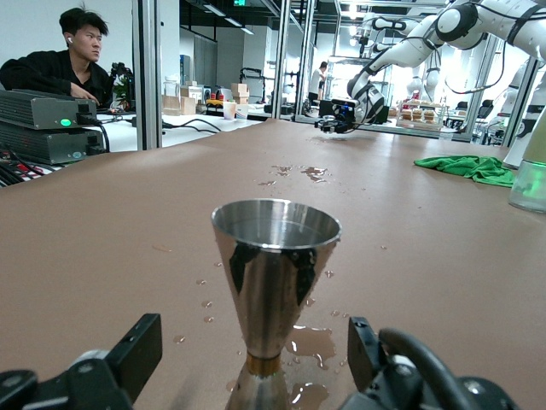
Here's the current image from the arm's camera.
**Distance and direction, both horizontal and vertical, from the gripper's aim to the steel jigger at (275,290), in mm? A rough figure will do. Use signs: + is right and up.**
[11, 41]

